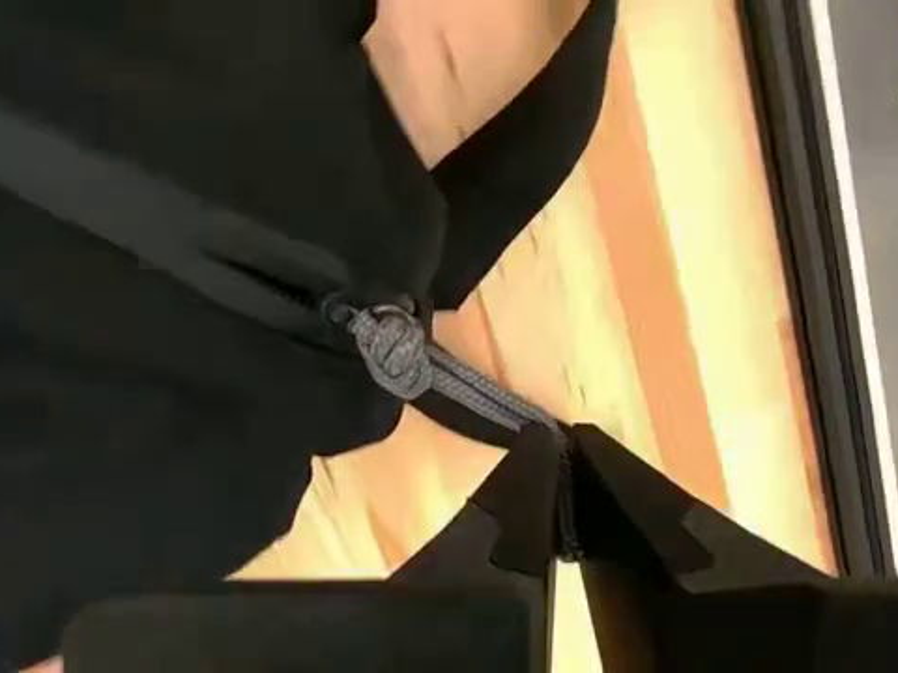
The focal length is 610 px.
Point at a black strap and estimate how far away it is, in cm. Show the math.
Pixel: (500, 178)
Opposite edges: (489, 122), (560, 182)
Size in pixels = sqrt((560 - 489)^2 + (182 - 122)^2) = 93 px
Actual size ≈ 3.8 cm
Depth = focal length * actual size / size in pixels = 610 * 3.8 / 93 = 24.9 cm
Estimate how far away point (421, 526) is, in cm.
27.6
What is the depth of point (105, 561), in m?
0.23
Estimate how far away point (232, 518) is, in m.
0.24
